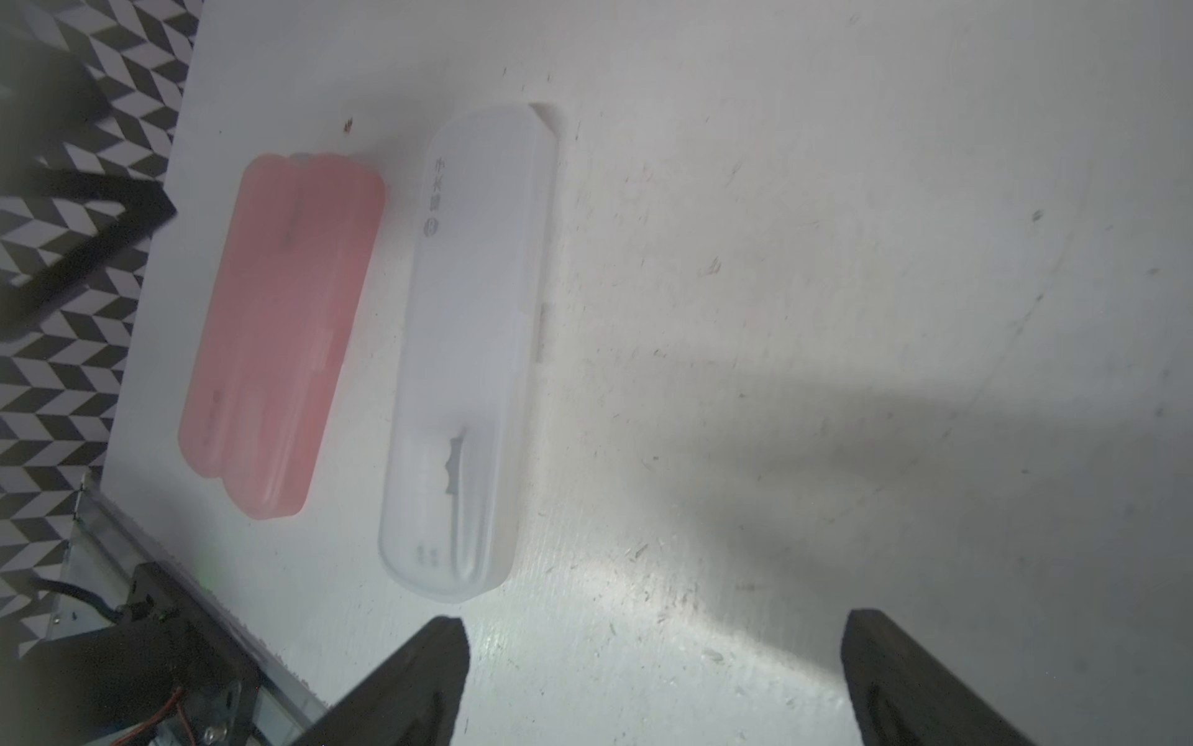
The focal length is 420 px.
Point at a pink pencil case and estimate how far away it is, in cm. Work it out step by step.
Pixel: (308, 200)
Edges: (233, 500), (322, 155)
Span in pixels = √((322 − 233)² + (500 − 155)²) = 356 px
Actual span ≈ 21.2 cm
Depth = focal length × actual span / span in pixels = 420 × 21.2 / 356 = 25.0 cm
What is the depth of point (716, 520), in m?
0.15
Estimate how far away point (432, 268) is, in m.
0.21
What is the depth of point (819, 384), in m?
0.14
